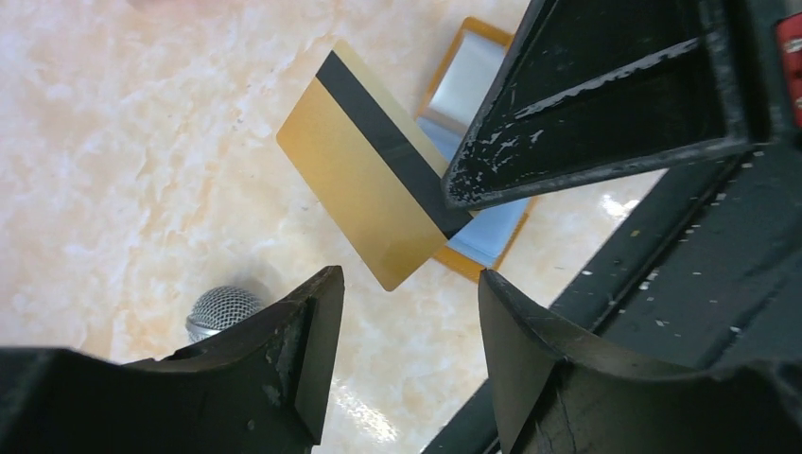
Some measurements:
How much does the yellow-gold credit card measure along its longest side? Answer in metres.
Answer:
0.083
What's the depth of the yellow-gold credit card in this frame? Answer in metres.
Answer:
0.154
